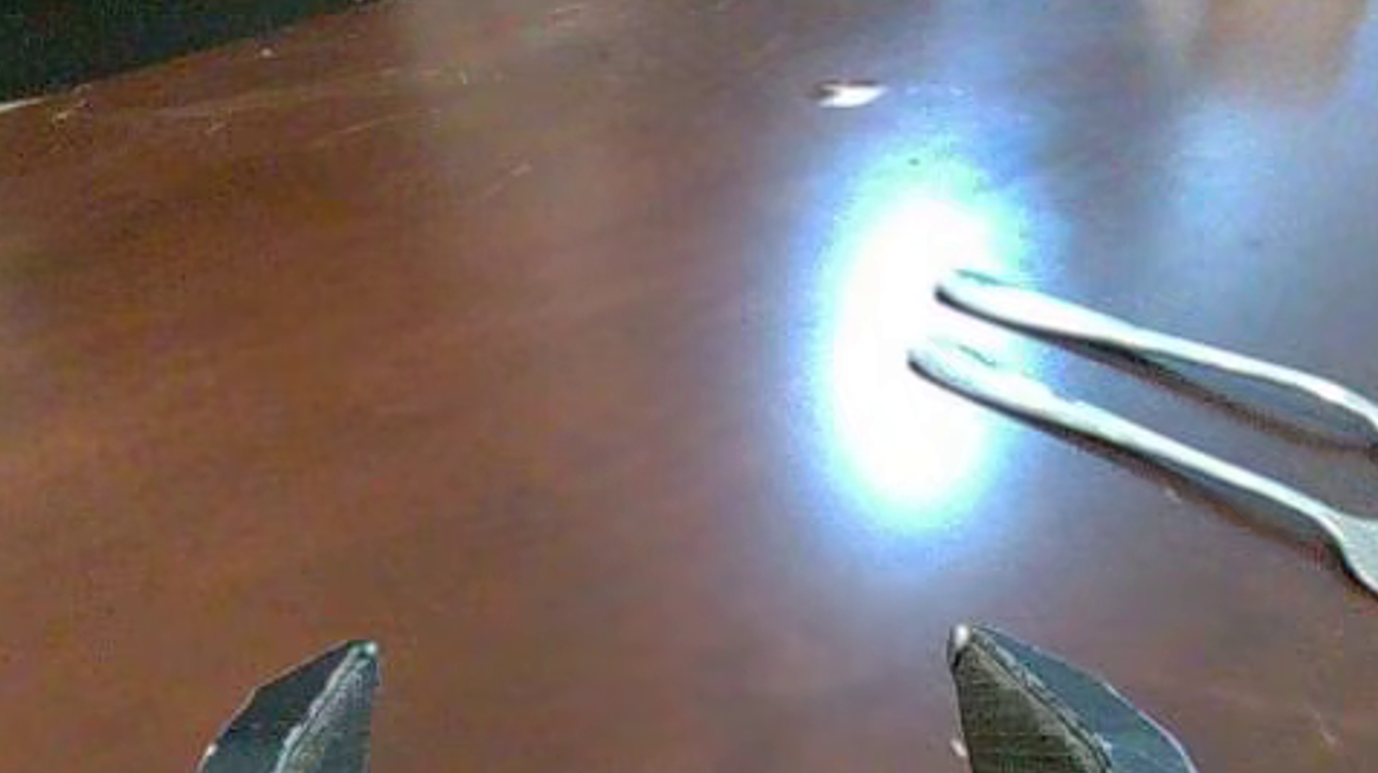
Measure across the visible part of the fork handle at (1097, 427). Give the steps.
Physical span ≈ 11.3 cm
Opposite edges: (913, 348), (1341, 532)
Apparent span = √((1341 − 913)² + (532 − 348)²) = 466 px
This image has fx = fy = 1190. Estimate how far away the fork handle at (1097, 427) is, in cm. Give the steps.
Depth = focal length × physical span / apparent span = 1190 × 11.3 / 466 = 28.9 cm
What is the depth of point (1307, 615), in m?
0.24
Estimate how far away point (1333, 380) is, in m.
0.30
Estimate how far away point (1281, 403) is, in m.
0.29
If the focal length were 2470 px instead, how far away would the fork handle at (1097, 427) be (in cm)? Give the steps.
Depth = focal length × physical span / apparent span = 2470 × 11.3 / 466 = 59.9 cm
